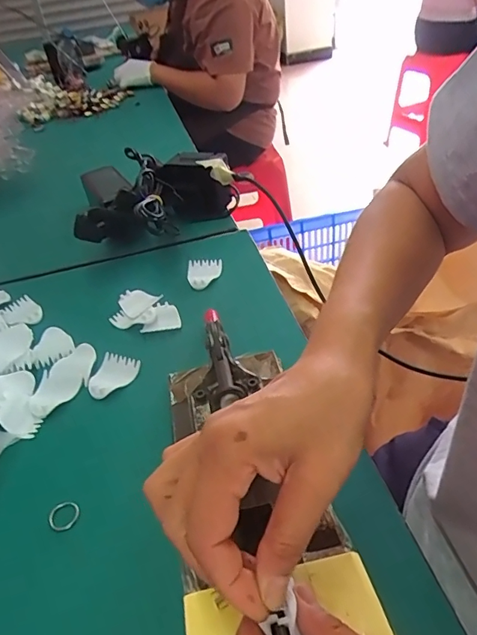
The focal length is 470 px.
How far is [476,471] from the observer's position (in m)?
0.28

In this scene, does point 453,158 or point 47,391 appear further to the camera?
point 47,391

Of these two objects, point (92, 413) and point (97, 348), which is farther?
point (97, 348)

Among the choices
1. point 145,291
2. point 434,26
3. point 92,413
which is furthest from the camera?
point 434,26

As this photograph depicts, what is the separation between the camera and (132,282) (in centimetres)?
53.3

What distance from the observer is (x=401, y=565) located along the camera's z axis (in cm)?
28.5

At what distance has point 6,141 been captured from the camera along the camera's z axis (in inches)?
30.52

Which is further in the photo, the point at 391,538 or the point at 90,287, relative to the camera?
the point at 90,287

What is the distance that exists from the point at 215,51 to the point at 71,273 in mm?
918

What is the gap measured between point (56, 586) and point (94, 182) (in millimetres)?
554

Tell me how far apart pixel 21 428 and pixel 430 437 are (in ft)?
1.29

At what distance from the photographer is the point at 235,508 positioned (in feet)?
0.71

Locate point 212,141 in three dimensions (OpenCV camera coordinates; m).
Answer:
(-0.074, -0.507, 1.359)

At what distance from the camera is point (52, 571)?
0.32 metres

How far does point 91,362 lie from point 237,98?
3.598 feet

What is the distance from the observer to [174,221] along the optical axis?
2.034 feet

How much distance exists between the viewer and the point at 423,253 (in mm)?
354

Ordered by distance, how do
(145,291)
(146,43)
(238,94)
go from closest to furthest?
(145,291), (238,94), (146,43)

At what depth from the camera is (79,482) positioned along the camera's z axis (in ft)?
1.15

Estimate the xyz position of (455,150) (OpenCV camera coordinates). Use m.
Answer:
(0.146, -0.113, 0.317)

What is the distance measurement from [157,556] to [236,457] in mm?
166

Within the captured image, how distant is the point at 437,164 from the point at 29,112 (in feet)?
3.60

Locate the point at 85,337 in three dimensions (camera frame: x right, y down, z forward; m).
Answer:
(-0.152, 0.020, 0.467)
